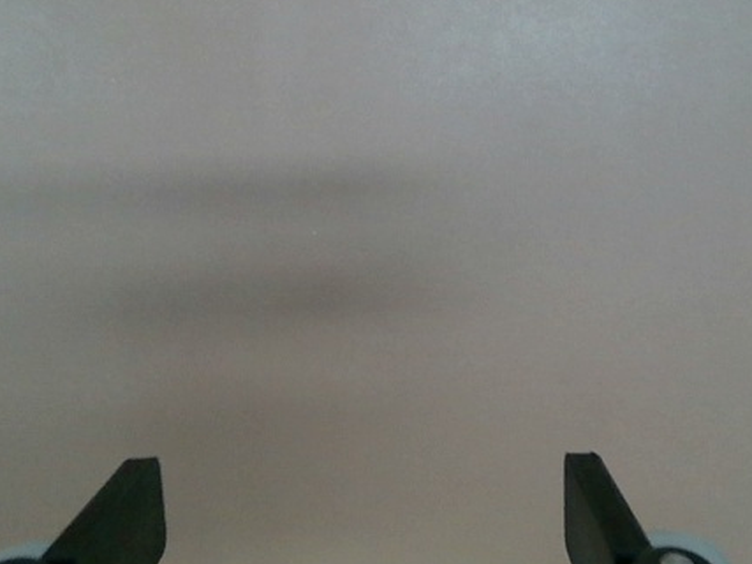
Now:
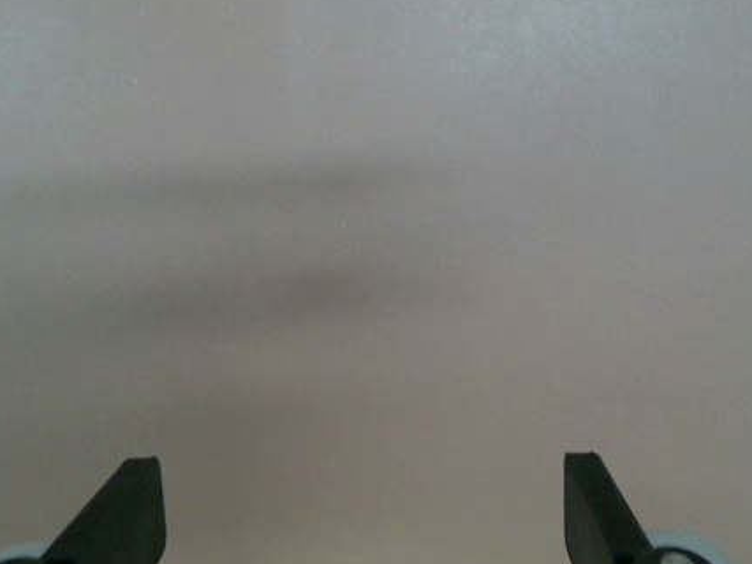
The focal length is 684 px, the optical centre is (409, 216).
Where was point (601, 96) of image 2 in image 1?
[573, 112]
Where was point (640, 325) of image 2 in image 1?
[606, 340]
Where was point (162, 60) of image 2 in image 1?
[140, 61]
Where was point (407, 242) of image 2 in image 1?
[377, 250]
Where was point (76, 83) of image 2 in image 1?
[53, 80]
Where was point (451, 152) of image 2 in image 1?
[424, 162]
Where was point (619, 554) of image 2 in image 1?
on the gripper
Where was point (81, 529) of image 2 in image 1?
on the gripper
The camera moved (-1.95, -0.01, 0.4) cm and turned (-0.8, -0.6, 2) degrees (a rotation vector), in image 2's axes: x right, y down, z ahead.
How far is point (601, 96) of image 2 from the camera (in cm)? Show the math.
Match in image 1: (573, 112)
Lens distortion: small
Corrected for the turn = (573, 112) rotated by (0.8, 0.6, -2) degrees = (577, 96)
Disparity in x = 577 - 601 = -24 px
Pixels from centre = 577 - 409 = 168 px
Depth = (focal length * move right - pixels from centre * move ahead) / disparity = (684 * (-1.95) - 168 * 0.4) / (-24) = (-1333.8 - 67.2) / (-24) = -1401 / (-24) = 58.4 cm
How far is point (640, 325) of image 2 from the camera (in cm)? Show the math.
Match in image 1: (606, 340)
Lens distortion: small
Corrected for the turn = (606, 340) rotated by (0.8, 0.6, -2) degrees = (617, 323)
Disparity in x = 617 - 640 = -23 px
Pixels from centre = 617 - 409 = 208 px
Depth = (focal length * move right - pixels from centre * move ahead) / disparity = (684 * (-1.95) - 208 * 0.4) / (-23) = (-1333.8 - 83.2) / (-23) = -1417 / (-23) = 61.6 cm
